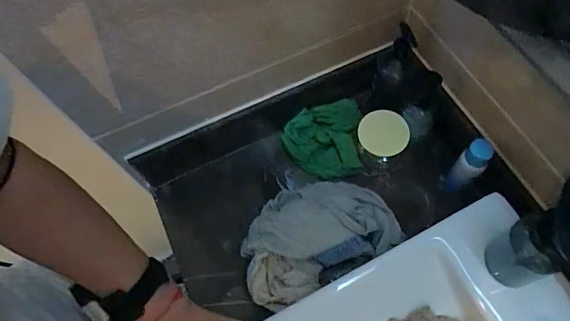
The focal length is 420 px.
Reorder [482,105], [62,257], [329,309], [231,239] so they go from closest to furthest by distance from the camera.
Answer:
[62,257] → [329,309] → [482,105] → [231,239]

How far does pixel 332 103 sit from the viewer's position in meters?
0.796

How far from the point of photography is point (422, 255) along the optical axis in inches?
22.06

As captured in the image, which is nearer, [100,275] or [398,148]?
[100,275]

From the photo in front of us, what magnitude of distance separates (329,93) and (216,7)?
32.3 cm

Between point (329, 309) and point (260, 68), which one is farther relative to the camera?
point (260, 68)

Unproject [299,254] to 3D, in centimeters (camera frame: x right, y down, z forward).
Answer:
(2.4, 13.7, 62.3)

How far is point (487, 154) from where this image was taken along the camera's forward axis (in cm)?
61.6

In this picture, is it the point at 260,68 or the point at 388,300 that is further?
the point at 260,68

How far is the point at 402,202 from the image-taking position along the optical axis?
740 millimetres

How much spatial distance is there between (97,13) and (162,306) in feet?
1.030

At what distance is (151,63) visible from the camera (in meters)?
0.548

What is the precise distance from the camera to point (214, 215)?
750 millimetres

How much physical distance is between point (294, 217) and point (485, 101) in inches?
13.67

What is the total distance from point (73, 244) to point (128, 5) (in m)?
0.252

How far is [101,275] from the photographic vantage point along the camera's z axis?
41.6 centimetres

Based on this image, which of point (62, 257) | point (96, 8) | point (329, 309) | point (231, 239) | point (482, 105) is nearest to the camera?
point (62, 257)

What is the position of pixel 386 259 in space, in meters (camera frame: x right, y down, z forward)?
(0.138, 0.133, 0.563)

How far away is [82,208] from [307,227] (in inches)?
12.74

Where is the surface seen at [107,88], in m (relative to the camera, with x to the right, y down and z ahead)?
(-0.224, -0.093, 0.557)

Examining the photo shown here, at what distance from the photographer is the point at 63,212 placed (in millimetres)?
390

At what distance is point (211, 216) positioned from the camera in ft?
2.456

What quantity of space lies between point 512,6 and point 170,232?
0.611 m
